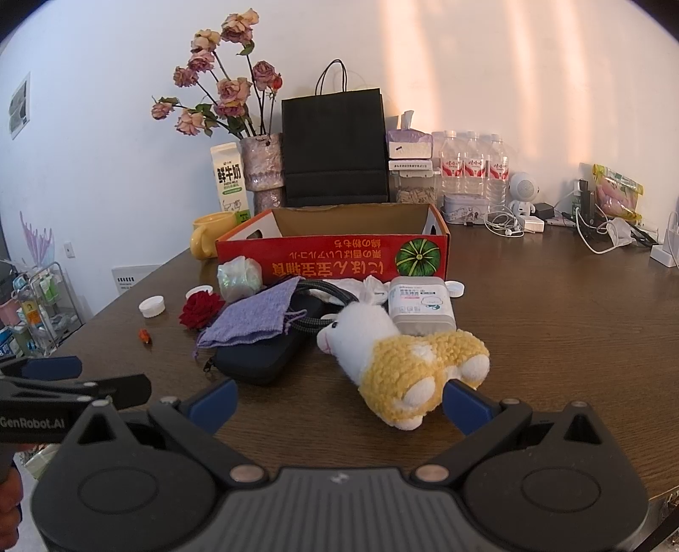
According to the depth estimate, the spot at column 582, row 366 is 24.9 centimetres from the camera.
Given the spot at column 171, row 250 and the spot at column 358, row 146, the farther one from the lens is the spot at column 171, row 250.
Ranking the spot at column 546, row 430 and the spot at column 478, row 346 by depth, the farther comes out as the spot at column 478, row 346.
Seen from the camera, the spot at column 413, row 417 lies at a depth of 20.5 centimetres.
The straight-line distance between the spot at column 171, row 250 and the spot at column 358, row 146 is 81.3 centimetres.
